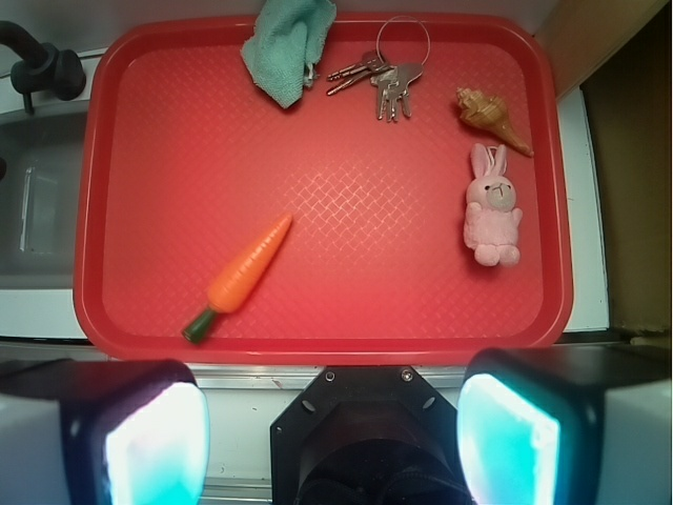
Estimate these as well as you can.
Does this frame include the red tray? Yes
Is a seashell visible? Yes
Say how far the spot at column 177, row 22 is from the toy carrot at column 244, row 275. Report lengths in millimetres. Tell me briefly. About 246 mm, straight-line.
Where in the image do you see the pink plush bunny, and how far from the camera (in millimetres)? column 492, row 205, 278 mm
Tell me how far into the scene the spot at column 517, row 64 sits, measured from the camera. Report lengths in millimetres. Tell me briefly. It's about 304 mm away.
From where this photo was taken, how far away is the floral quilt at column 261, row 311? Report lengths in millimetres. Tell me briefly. I can't see the floral quilt here.
